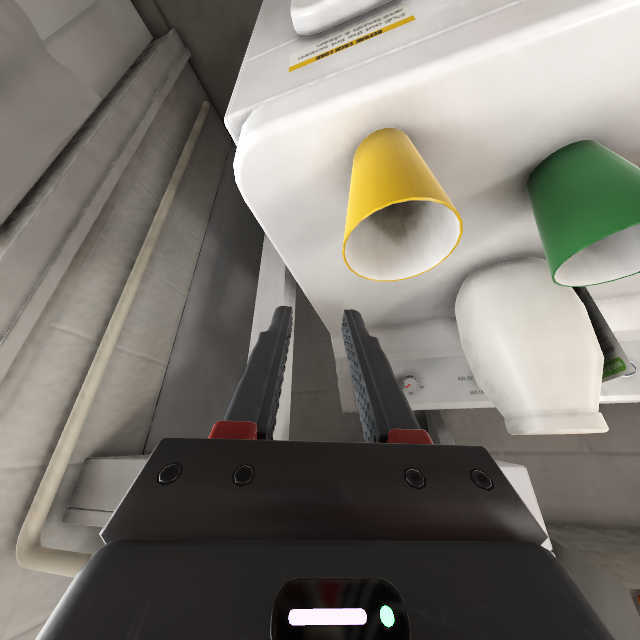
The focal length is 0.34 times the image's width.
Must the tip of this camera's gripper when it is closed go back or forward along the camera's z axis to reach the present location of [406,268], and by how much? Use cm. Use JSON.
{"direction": "forward", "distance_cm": 6.1}

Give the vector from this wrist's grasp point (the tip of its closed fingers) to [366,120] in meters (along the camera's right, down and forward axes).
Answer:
(0.043, -0.174, 0.045)

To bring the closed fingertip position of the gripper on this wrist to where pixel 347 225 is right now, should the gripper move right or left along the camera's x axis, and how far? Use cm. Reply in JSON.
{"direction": "right", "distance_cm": 2.3}

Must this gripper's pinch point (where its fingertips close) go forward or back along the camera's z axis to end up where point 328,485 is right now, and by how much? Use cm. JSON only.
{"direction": "back", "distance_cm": 11.8}

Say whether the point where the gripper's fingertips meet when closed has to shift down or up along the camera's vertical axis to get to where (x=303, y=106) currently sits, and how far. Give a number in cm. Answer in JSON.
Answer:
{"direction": "up", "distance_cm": 18.6}

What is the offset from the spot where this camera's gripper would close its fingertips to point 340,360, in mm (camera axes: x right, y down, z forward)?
(55, 105, 460)

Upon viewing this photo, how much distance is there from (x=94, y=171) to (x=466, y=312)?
752 mm

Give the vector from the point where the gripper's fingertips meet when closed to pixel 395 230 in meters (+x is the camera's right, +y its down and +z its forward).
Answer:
(0.078, -0.090, 0.077)

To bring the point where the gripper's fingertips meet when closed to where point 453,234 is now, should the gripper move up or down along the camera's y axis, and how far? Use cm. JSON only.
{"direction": "up", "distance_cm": 6.6}

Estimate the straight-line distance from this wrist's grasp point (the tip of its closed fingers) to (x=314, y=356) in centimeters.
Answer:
84.2

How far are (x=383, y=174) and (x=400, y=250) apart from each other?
0.079 meters

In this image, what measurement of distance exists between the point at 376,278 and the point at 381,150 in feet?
0.339

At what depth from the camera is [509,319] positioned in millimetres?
327

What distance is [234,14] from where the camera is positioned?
751 millimetres

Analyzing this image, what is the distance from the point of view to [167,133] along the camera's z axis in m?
0.709

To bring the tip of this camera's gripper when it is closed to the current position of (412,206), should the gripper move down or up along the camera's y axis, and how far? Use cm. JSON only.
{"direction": "up", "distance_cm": 11.1}

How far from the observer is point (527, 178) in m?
0.261

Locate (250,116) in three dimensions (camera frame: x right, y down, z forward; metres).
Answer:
(-0.070, -0.205, 0.245)

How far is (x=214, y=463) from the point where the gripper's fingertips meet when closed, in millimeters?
121

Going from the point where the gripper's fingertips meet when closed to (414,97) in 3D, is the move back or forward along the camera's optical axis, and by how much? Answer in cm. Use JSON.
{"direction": "forward", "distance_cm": 3.1}
